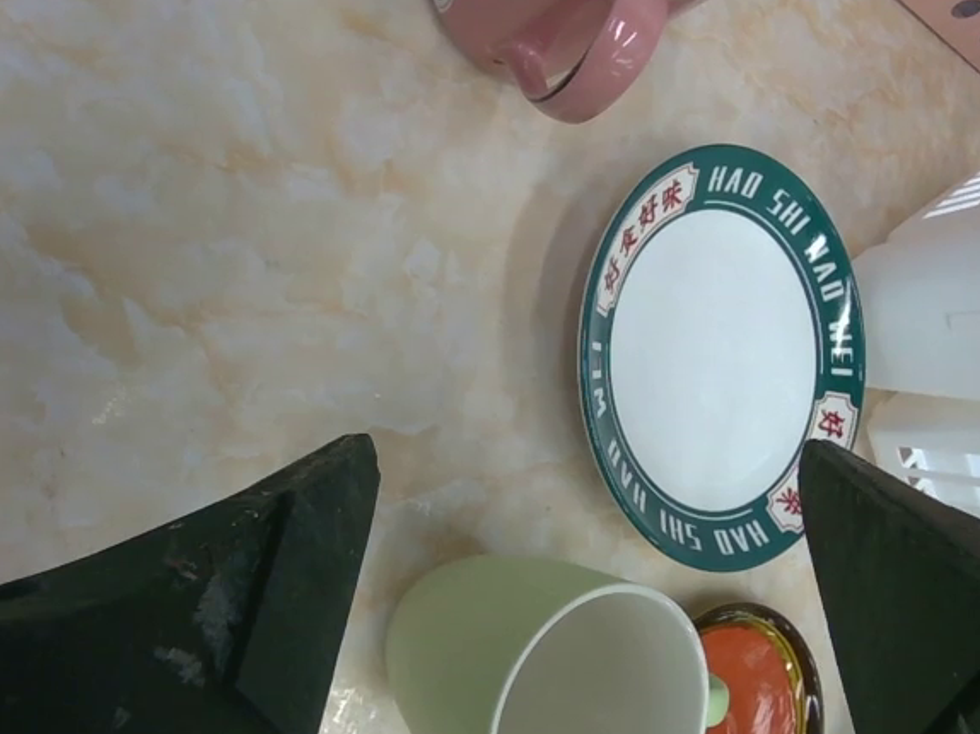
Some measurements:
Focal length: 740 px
Taking image rows numbered from the top, is the row of the pink mug at (552, 17) minus the row of the green mug at (552, 680) positive or negative?
A: positive
B: negative
Answer:
B
If a banner gradually covered the image from the bottom up, which of the pink mug at (552, 17) or the green mug at (552, 680) would be hidden first?
A: the pink mug
B: the green mug
Answer:
B
